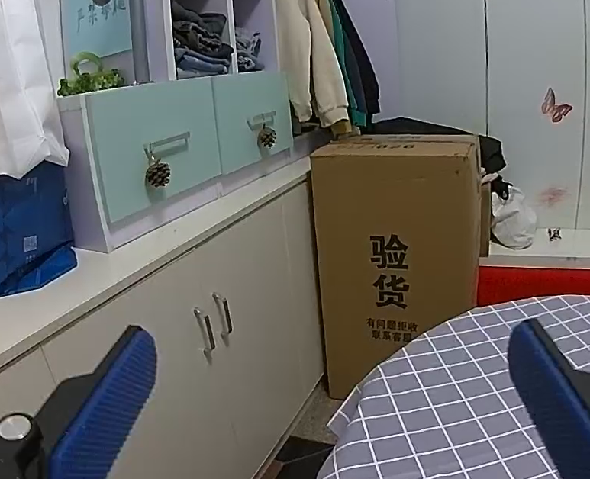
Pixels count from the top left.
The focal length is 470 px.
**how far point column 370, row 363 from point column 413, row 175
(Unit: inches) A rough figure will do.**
24

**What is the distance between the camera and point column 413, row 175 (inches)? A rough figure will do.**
46

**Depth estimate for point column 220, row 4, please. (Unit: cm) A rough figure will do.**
110

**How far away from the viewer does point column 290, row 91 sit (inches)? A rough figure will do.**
54

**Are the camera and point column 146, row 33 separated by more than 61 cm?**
Yes

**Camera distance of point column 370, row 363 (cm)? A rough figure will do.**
144

